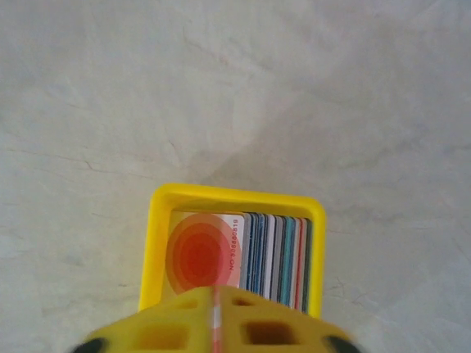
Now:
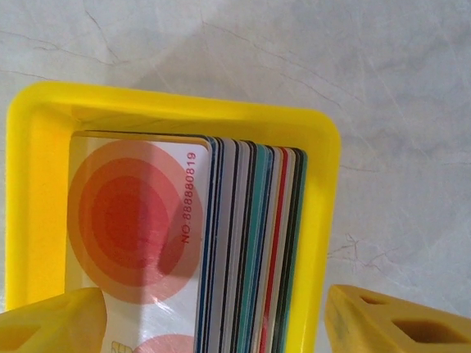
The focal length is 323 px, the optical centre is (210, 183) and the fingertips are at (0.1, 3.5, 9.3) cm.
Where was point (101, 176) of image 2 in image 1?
[187, 233]
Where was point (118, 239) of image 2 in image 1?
[194, 269]
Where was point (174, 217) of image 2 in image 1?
[225, 256]
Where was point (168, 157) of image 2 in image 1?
[223, 222]
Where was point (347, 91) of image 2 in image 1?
[327, 181]
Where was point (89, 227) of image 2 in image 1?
[178, 261]
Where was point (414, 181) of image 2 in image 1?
[381, 240]
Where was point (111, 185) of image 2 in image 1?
[192, 238]
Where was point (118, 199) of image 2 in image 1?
[195, 246]
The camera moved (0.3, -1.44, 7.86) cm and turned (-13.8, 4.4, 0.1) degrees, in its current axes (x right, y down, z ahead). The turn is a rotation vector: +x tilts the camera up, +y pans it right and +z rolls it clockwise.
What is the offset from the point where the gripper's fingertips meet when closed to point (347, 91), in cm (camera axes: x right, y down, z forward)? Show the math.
In image 1: (327, 181)
Lens distortion: small
Corrected for the turn = (327, 181) rotated by (13.8, -4.4, -0.1) degrees = (303, 102)
Parallax in x = 303 - 347 = -44 px
Pixels from centre = 303 - 210 = 93 px
Depth = (focal length · move right - pixels from centre · move ahead) / parallax = (323 · 0.3 - 93 · 7.86) / (-44) = (96.9 - 730.98) / (-44) = -634.08 / (-44) = 14.4 cm
Right of the camera = (x - centre x) · depth / focal length = (347 - 210) · 14.4 / 323 = 6.1 cm
Down from the camera = (y - centre y) · depth / focal length = (91 - 183) · 14.4 / 323 = -4.1 cm
Offset = (right, down, depth) - fingertips = (6.1, -4.1, 14.4) - (0.1, 3.5, 9.3) = (6.0, -7.6, 5.1) cm
Between the fingers? no
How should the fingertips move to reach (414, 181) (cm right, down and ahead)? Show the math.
In image 1: (381, 240)
Lens distortion: small
Corrected for the turn = (381, 240) rotated by (13.8, -4.4, -0.1) degrees = (348, 161)
Parallax in x = 348 - 414 = -66 px
Pixels from centre = 348 - 210 = 138 px
Depth = (focal length · move right - pixels from centre · move ahead) / parallax = (323 · 0.3 - 138 · 7.86) / (-66) = (96.9 - 1084.68) / (-66) = -987.78 / (-66) = 15.0 cm
Right of the camera = (x - centre x) · depth / focal length = (414 - 210) · 15.0 / 323 = 9.5 cm
Down from the camera = (y - centre y) · depth / focal length = (181 - 183) · 15.0 / 323 = -0.1 cm
Offset = (right, down, depth) - fingertips = (9.5, -0.1, 15.0) - (0.1, 3.5, 9.3) = (9.4, -3.6, 5.7) cm
Between the fingers? no
